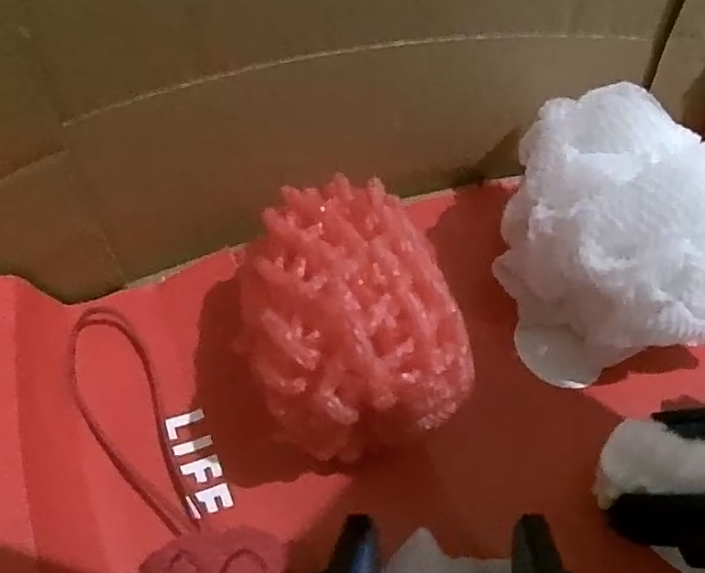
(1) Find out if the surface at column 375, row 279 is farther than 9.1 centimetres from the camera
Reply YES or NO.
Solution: YES
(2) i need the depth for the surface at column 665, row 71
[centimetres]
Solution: roughly 19.6 centimetres
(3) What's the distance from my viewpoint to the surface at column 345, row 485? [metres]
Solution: roughly 0.143 metres
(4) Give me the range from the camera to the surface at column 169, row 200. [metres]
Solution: roughly 0.170 metres
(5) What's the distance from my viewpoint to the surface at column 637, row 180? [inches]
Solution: roughly 5.5 inches
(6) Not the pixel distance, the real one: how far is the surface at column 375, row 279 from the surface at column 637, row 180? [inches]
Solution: roughly 3.3 inches
